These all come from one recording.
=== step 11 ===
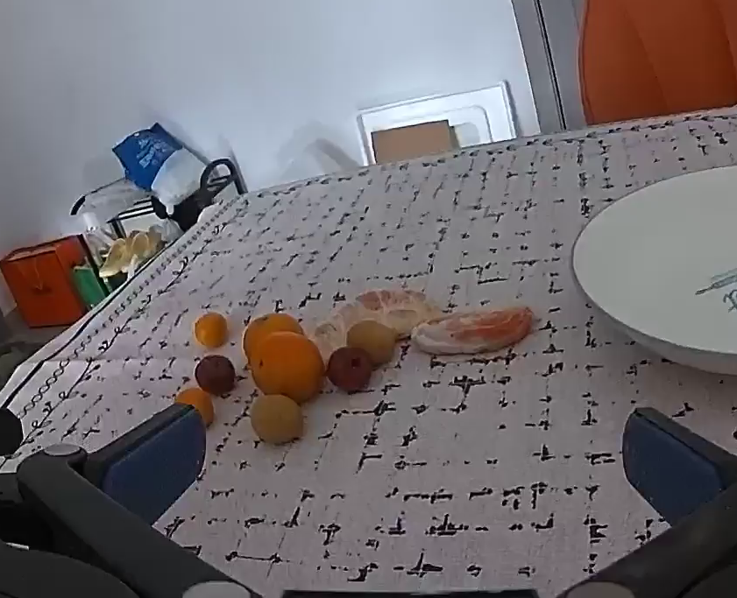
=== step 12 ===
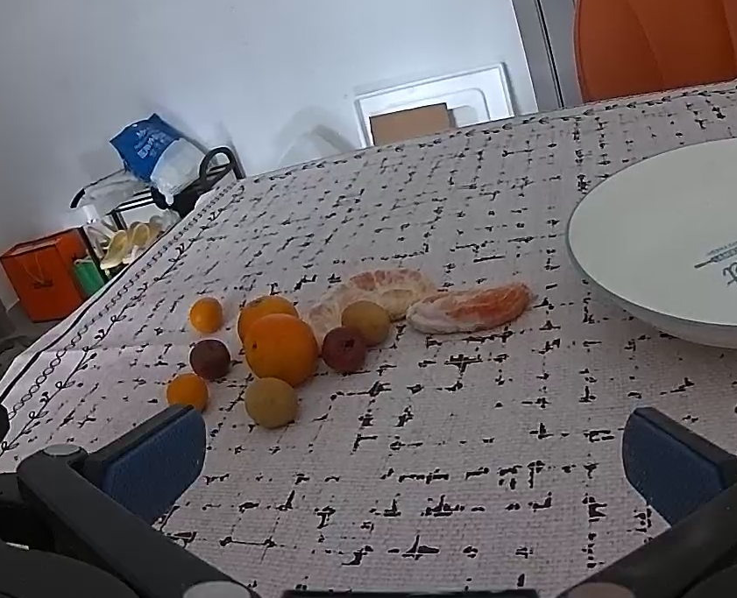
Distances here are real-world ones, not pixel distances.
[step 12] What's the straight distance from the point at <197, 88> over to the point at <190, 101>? Somewhere around 56 mm.
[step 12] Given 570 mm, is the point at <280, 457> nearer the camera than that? Yes.
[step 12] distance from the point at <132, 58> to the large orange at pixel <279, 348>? About 2047 mm apart.
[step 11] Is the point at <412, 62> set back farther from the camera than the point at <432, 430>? Yes.
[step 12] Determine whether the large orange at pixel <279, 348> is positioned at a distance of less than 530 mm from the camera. Yes.
